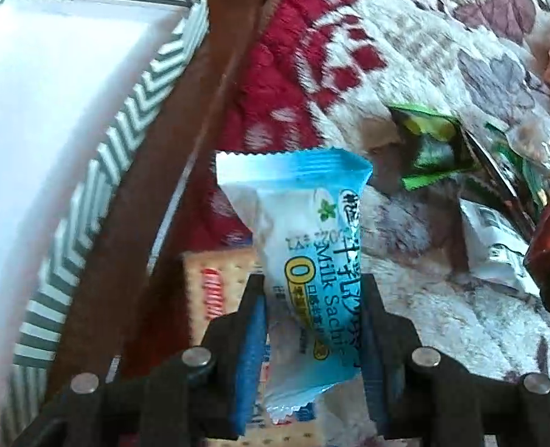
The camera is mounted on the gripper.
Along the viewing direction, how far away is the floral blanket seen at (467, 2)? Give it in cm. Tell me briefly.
From the lens, the floral blanket seen at (467, 2) is about 34.9cm away.

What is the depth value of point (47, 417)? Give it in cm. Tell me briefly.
The distance from the camera to point (47, 417) is 6.0cm.

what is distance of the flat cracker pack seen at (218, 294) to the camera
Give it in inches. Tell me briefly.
The camera is separated from the flat cracker pack seen at (218, 294) by 7.1in.

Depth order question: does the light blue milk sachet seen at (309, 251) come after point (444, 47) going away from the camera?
No.

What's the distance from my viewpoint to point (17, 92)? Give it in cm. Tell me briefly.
Point (17, 92) lies at roughly 21.5cm from the camera.

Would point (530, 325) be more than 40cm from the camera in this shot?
No.

